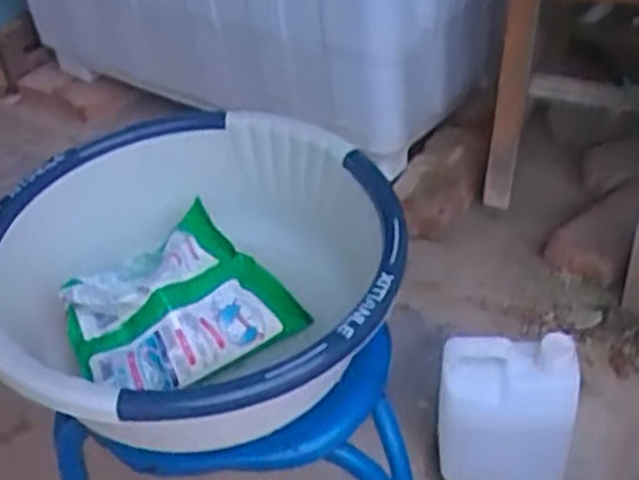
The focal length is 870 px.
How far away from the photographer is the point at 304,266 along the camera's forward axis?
0.83 meters

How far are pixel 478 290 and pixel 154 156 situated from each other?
0.64 metres

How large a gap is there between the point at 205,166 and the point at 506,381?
42.1 cm

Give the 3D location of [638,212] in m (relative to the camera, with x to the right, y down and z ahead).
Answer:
(0.415, -0.036, 1.149)

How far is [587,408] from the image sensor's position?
3.820 feet

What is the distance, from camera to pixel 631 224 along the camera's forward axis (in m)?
1.19

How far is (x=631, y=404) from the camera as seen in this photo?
3.829 feet

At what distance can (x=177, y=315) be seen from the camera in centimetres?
71.8

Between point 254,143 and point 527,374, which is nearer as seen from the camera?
point 254,143

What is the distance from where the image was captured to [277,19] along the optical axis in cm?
151.3

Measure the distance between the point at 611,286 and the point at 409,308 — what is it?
297mm

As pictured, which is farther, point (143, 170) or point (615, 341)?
point (615, 341)

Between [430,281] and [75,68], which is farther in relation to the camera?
[75,68]

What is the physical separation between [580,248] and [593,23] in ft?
1.28

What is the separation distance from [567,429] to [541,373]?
0.07m

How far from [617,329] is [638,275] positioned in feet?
0.29

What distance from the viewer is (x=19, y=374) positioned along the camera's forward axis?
607 mm

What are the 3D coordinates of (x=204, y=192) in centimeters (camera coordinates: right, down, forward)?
(-11.5, -4.7, 86.9)

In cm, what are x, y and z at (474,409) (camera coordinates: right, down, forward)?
(17.9, 19.6, 101.6)

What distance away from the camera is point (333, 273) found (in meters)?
0.82

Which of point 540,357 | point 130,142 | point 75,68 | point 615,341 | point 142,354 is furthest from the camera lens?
point 75,68

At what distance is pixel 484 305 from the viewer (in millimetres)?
1325

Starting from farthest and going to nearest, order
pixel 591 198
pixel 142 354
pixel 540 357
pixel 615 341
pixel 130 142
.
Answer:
pixel 591 198 > pixel 615 341 > pixel 540 357 > pixel 130 142 > pixel 142 354
